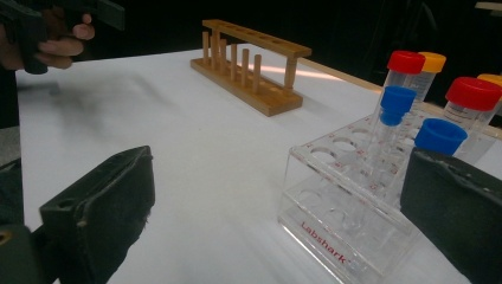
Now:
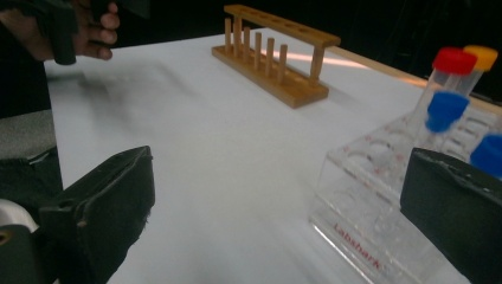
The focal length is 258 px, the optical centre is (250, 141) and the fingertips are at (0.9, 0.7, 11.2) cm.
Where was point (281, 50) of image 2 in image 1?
[255, 60]
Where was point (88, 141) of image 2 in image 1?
[55, 149]
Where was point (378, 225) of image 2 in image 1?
[342, 219]
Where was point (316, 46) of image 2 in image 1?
[289, 57]
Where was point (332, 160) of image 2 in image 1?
[295, 156]
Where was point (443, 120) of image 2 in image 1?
[394, 113]
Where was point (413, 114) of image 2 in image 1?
[374, 113]
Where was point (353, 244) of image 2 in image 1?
[319, 241]
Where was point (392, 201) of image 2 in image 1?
[352, 193]
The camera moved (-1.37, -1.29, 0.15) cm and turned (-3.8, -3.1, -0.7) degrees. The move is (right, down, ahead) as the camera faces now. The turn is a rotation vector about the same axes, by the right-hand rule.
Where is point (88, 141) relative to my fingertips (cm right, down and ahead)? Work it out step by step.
Match in image 1: (55, 149)
Lens distortion: small
With the camera's turn undone = (55, 149) rotated by (3.8, 3.1, 0.7) degrees = (76, 130)
Parallax in x = 76 - 88 = -12 px
Pixels from centre = 76 - 250 = -174 px
Depth = (focal length × move right - pixels from centre × move ahead) / parallax = (258 × (-1.37) - (-174) × 0.15) / (-12) = (-353.46 - (-26.1)) / (-12) = -327.36 / (-12) = 27.3 cm
Right of the camera = (x - centre x) × depth / focal length = (88 - 250) × 27.3 / 258 = -17.1 cm
Down from the camera = (y - centre y) × depth / focal length = (141 - 141) × 27.3 / 258 = 0.0 cm
From the fingertips = (right, down, depth) - fingertips = (-17.1, 0.0, 27.3) - (0.9, 0.7, 11.2) = (-18.0, -0.7, 16.1) cm
Is that point where the fingertips would close? no
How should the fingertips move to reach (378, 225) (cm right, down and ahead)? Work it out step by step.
Match in image 1: (342, 219)
Lens distortion: small
With the camera's turn undone = (342, 219) rotated by (3.8, 3.1, 0.7) degrees = (355, 203)
Parallax in x = 355 - 378 = -23 px
Pixels from centre = 355 - 250 = 105 px
Depth = (focal length × move right - pixels from centre × move ahead) / parallax = (258 × (-1.37) - 105 × 0.15) / (-23) = (-353.46 - 15.75) / (-23) = -369.21 / (-23) = 16.1 cm
Right of the camera = (x - centre x) × depth / focal length = (378 - 250) × 16.1 / 258 = 8.0 cm
Down from the camera = (y - centre y) × depth / focal length = (225 - 141) × 16.1 / 258 = 5.2 cm
From the fingertips = (right, down, depth) - fingertips = (8.0, 5.2, 16.1) - (0.9, 0.7, 11.2) = (7.1, 4.5, 4.9) cm
Is that point where the fingertips would close? no
